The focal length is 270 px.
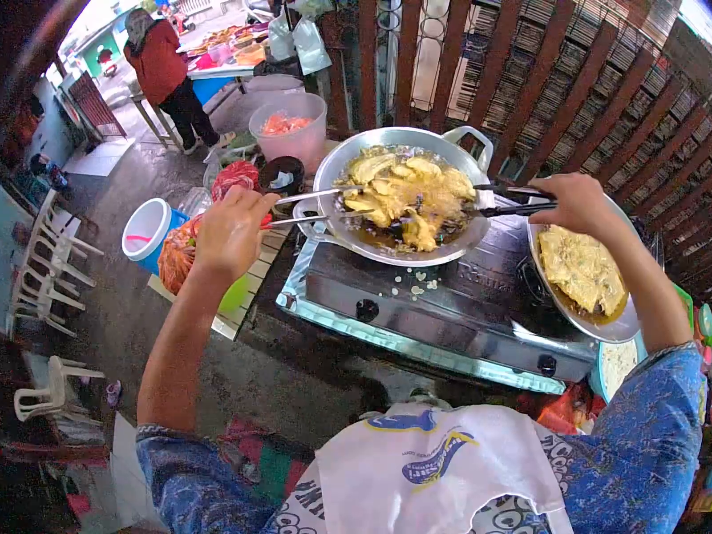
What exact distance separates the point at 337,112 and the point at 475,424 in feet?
4.73

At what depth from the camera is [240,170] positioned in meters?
0.97

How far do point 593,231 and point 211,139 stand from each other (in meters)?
2.34

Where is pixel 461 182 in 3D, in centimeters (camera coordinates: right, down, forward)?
(20.6, -16.9, 49.6)

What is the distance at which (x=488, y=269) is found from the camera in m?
0.52

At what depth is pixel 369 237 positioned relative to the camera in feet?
1.53

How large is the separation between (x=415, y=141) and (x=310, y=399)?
1138 mm

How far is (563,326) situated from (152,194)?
9.731ft

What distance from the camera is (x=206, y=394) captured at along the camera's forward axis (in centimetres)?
122.5

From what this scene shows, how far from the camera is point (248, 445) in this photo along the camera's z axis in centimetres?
109.1

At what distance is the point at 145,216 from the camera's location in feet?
2.35

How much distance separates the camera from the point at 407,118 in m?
1.21

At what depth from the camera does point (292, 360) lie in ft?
4.03

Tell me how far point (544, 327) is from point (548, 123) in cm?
107.4

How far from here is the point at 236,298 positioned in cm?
87.1

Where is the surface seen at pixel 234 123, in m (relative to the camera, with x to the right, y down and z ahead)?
(-1.042, -1.196, 1.912)

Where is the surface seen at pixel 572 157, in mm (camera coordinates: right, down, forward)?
(1063, -571, 968)
